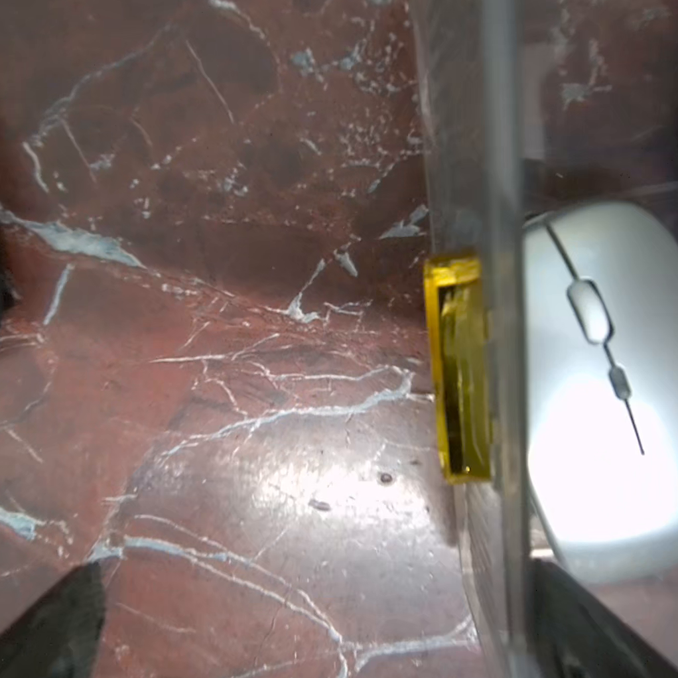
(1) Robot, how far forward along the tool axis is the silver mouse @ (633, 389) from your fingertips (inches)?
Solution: Around 1.2 inches to go.
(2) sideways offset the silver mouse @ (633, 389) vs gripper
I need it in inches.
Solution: Best guess: 3.1 inches to the right.
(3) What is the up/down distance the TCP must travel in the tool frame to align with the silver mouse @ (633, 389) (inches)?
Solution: I'd say 1.0 inches up.
